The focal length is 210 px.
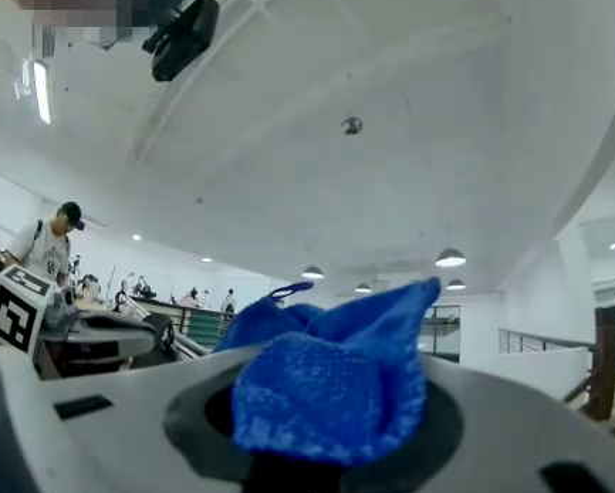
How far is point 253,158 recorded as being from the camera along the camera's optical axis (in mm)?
3206

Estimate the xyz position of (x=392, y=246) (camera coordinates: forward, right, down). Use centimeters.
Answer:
(487.9, 202.5, 1.4)

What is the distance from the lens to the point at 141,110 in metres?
2.159

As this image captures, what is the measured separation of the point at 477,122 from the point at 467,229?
248.8 cm

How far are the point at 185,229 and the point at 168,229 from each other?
0.342m

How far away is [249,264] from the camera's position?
5.216 metres

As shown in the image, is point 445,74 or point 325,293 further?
point 325,293

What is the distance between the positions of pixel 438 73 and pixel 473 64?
39.7 centimetres

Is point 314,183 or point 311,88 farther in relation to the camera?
point 314,183

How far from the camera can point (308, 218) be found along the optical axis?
446.0cm

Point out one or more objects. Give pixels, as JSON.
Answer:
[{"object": "cloth", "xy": [333, 392]}]

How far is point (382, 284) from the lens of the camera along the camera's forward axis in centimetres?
633.2

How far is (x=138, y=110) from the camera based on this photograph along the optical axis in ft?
7.054

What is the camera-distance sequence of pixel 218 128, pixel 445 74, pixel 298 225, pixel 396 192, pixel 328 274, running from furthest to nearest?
1. pixel 328 274
2. pixel 298 225
3. pixel 396 192
4. pixel 218 128
5. pixel 445 74

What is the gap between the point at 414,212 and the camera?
369.7 centimetres

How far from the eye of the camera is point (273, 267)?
5.628 meters

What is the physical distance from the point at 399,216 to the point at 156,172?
182.55 inches

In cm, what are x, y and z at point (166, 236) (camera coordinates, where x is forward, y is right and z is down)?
(398.8, -287.0, -17.3)
